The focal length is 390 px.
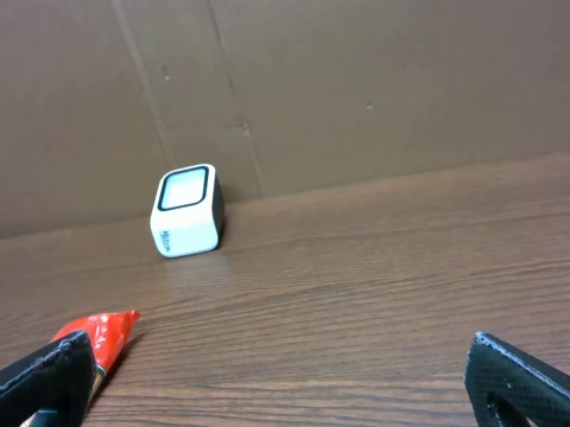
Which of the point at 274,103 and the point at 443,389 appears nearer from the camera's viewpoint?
the point at 443,389

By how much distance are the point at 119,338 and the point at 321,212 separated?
316mm

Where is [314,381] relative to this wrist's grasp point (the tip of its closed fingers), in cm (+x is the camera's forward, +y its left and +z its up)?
(21.3, -2.5, -10.0)

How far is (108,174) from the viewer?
27.51 inches

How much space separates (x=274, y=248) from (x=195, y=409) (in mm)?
236

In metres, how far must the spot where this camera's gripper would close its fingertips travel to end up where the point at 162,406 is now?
0.275

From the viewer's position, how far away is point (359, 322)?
0.354 meters

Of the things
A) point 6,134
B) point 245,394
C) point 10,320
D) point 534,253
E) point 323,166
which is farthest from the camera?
point 6,134

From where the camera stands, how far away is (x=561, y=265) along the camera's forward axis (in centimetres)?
36.2

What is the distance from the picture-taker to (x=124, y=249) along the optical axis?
606 millimetres

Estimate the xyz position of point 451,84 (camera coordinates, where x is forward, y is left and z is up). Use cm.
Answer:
(55.1, -23.8, 18.4)

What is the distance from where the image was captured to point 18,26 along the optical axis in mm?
596

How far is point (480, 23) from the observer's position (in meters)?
0.511

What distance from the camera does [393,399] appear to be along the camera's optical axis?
0.279 m

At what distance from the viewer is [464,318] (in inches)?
13.06

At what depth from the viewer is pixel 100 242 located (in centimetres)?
65.3

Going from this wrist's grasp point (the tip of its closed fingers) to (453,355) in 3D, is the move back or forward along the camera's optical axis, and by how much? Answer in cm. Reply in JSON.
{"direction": "forward", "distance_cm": 20.7}

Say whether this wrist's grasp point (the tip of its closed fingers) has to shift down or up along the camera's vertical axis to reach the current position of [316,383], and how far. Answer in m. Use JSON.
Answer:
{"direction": "down", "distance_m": 0.100}

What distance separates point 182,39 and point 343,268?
0.415 metres

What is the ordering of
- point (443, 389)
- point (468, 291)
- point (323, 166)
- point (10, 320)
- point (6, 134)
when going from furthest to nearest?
point (6, 134) > point (323, 166) > point (10, 320) > point (468, 291) > point (443, 389)

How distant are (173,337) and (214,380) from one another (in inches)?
3.24

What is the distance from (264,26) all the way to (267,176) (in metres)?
0.231

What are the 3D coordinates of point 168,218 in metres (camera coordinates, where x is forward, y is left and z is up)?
(0.522, 0.160, -0.007)

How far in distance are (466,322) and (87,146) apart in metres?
0.650

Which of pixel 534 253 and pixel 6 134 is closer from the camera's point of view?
pixel 534 253

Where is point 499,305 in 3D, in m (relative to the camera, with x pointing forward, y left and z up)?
(0.336, -0.186, -0.080)

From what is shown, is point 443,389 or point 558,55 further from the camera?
point 558,55
